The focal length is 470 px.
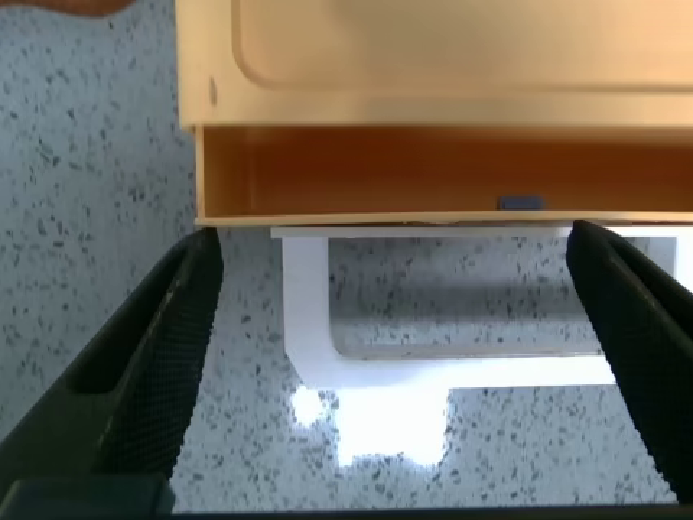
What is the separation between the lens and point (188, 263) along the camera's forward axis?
0.322ft

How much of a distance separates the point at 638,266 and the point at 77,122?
0.646 feet

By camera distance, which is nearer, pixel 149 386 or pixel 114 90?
pixel 149 386

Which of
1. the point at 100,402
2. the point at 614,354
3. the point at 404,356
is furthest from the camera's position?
the point at 404,356

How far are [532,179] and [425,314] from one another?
0.069 m

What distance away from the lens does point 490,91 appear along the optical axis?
0.368 feet

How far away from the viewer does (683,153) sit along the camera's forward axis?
7.05 inches

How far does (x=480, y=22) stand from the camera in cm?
11.4

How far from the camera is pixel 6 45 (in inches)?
7.10

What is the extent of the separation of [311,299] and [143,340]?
0.075 m

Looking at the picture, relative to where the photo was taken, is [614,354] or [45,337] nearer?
[614,354]

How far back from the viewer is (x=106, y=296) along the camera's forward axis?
0.631ft

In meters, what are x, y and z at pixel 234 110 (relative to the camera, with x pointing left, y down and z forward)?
(0.026, -0.035, 0.109)

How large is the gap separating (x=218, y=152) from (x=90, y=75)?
92mm

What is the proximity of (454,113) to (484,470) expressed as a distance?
163 millimetres

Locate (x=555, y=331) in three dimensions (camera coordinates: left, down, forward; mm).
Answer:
(-90, 31, 199)

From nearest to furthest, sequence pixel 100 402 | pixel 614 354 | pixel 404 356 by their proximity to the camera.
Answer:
pixel 100 402 < pixel 614 354 < pixel 404 356

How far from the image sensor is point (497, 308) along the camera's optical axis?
0.197 m

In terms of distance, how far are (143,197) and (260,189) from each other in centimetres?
5.1

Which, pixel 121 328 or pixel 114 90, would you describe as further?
pixel 114 90

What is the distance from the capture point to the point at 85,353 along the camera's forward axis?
0.254 feet

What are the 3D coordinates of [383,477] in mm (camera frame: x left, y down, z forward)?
(-16, 95, 204)

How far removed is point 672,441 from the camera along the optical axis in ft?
0.259
